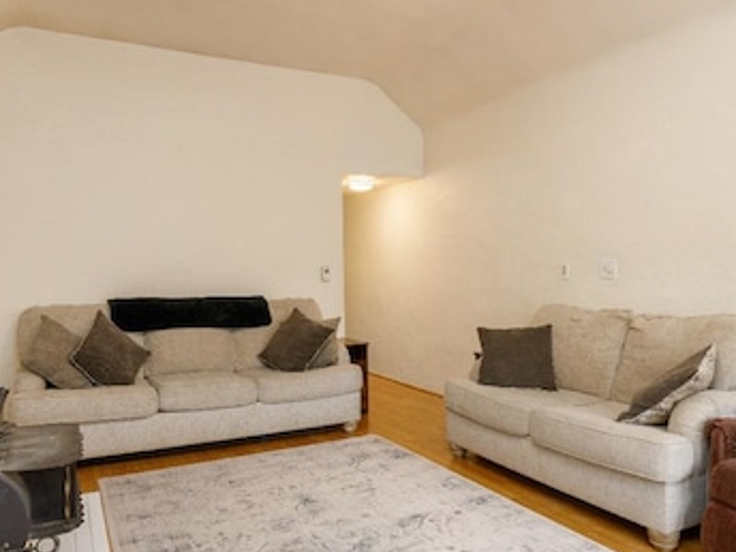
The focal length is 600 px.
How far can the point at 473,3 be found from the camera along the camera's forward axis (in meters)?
4.00

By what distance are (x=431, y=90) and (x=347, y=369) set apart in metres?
2.56

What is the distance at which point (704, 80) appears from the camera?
3.40 meters

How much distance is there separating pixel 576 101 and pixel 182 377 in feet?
11.0

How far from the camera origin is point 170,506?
10.3 ft

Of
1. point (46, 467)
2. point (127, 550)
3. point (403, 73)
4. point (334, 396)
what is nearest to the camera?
point (46, 467)

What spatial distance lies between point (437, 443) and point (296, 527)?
5.24 ft

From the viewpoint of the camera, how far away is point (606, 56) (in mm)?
3964

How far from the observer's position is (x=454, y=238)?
218 inches

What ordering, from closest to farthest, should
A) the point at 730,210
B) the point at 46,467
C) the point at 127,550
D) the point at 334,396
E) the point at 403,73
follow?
the point at 46,467, the point at 127,550, the point at 730,210, the point at 334,396, the point at 403,73

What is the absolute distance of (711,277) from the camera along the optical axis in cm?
343

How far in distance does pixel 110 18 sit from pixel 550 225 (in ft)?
11.4

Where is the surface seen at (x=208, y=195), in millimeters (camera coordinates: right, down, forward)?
(-1330, -667, 5032)

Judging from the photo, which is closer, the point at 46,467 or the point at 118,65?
the point at 46,467

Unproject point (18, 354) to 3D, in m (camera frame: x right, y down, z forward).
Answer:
(-2.48, 0.56, 4.26)

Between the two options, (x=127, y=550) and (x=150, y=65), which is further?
(x=150, y=65)

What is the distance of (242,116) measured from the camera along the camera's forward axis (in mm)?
5152

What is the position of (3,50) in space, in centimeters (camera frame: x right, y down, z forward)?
(-263, -162, 434)

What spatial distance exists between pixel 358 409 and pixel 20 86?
3.44 meters

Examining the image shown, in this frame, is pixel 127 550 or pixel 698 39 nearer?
pixel 127 550

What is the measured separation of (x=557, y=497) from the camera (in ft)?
10.7

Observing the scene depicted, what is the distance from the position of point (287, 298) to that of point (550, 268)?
2233 millimetres

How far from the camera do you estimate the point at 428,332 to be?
5899 mm
